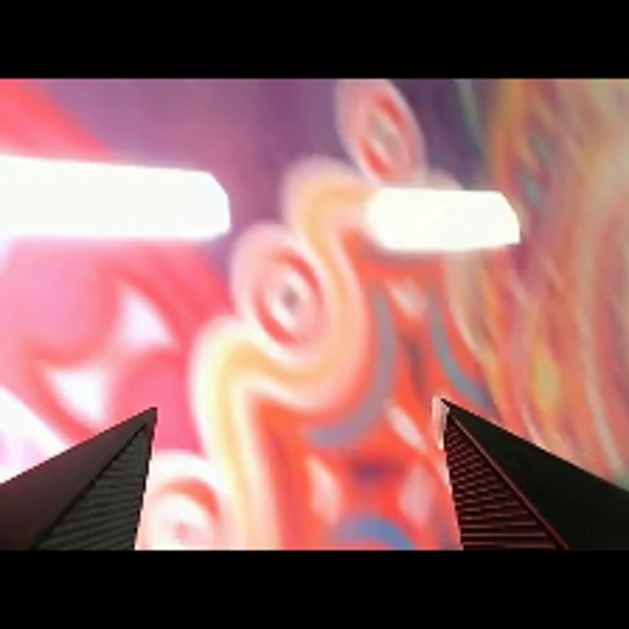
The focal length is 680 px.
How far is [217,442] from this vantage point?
43.3 cm

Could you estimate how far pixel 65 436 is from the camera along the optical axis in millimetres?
373

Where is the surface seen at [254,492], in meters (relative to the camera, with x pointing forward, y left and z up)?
(0.450, 0.026, -0.112)

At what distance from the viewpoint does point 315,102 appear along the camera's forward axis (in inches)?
19.26

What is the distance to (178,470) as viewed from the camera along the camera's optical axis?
41.5 centimetres

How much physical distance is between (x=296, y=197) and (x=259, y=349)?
0.357 feet

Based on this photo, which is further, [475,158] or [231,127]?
[475,158]

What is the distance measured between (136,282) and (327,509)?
0.714 ft

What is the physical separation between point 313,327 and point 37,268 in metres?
0.196

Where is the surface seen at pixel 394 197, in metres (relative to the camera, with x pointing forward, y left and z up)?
(0.536, -0.081, 0.101)

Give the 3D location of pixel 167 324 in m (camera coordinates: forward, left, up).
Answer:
(0.411, 0.077, 0.001)

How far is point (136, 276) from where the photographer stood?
0.399 m

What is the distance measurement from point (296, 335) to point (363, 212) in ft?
0.374

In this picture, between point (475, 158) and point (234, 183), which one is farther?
point (475, 158)

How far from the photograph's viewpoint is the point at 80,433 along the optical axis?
0.378 m

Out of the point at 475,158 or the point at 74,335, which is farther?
the point at 475,158

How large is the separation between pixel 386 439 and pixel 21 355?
286 millimetres

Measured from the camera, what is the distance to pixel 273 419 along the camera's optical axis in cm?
46.1

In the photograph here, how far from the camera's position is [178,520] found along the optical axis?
1.356 ft

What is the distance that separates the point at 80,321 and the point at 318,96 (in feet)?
0.795

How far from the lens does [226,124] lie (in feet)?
1.444
